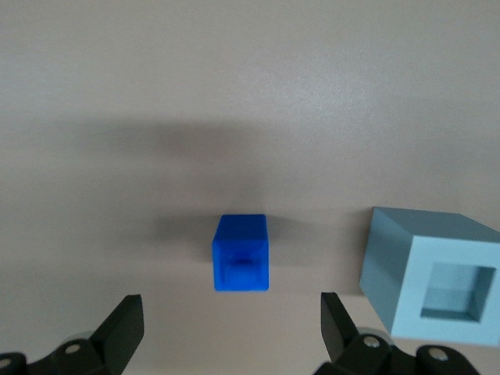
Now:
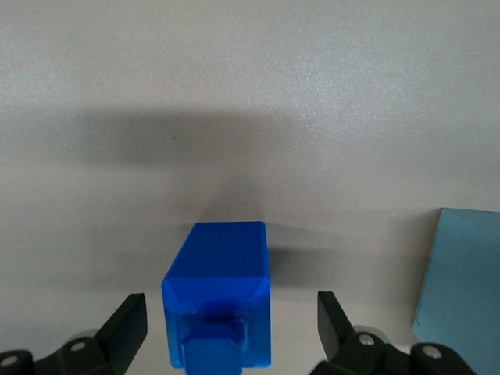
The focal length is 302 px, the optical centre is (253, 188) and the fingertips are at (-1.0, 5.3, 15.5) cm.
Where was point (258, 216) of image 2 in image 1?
[261, 210]
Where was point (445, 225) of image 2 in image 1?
[376, 219]
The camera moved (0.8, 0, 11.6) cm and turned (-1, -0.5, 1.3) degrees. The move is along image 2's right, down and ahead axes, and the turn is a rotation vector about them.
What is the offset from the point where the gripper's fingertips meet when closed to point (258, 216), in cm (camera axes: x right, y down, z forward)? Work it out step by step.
Same point in image 1: (261, 210)
Lens distortion: small, but the parallax is too slight for a reliable depth
Depth by eye ≈ 19.0 cm
Right of the camera = (x - centre x) * depth / focal length = (258 - 253) * 19.0 / 302 = 0.3 cm
Down from the camera = (y - centre y) * depth / focal length = (216 - 188) * 19.0 / 302 = 1.8 cm
Offset = (right, down, depth) - fingertips = (0.3, 1.8, 19.0) - (-1.0, 5.3, 15.5) = (1.3, -3.5, 3.5) cm
Would closing now pinch that exact spot? no
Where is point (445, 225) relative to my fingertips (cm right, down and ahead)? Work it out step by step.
Same point in image 1: (376, 219)
Lens distortion: small
Corrected for the turn = (376, 219) rotated by (1, 0.5, -1.3) degrees = (380, 211)
Parallax in x = 380 - 445 = -65 px
Pixels from centre = 380 - 253 = 127 px
Depth = (focal length * move right - pixels from centre * move ahead) / parallax = (302 * 0.8 - 127 * 11.6) / (-65) = (241.6 - 1473.2) / (-65) = -1231.6 / (-65) = 18.9 cm
Right of the camera ≈ 12.2 cm
Down from the camera ≈ 2.4 cm
Offset = (right, down, depth) - fingertips = (12.2, 2.4, 18.9) - (-1.0, 5.3, 15.5) = (13.2, -2.9, 3.4) cm
Would closing now pinch that exact spot? no
